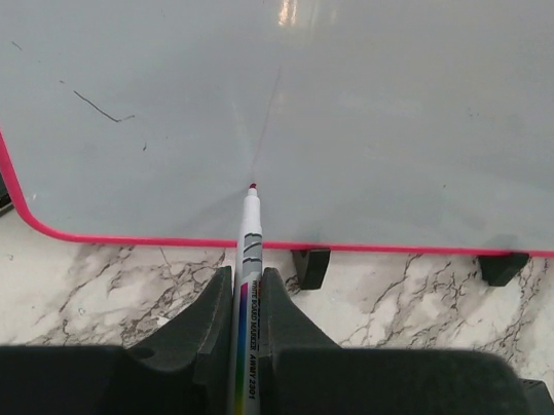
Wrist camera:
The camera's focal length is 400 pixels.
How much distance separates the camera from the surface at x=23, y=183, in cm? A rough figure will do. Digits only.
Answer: 18
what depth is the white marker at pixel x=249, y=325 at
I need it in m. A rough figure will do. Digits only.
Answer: 0.11
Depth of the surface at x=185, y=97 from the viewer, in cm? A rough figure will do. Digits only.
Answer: 16
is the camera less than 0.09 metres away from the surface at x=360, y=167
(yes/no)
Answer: No.
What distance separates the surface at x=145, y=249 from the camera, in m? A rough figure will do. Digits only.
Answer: 0.24
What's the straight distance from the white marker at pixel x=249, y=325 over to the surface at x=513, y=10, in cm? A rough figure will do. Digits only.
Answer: 15
